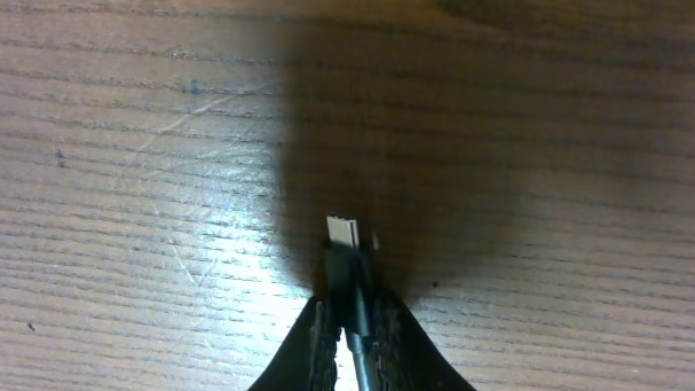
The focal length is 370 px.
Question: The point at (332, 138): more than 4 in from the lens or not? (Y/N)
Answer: N

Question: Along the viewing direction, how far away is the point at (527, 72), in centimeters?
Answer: 7.4 cm, roughly.

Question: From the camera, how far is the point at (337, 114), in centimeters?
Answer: It's about 7.9 cm away.

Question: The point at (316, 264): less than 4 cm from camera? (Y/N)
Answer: N

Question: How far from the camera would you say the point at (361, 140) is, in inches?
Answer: Close to 3.2 in.

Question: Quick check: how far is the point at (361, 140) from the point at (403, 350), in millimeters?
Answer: Somewhere around 42 mm.

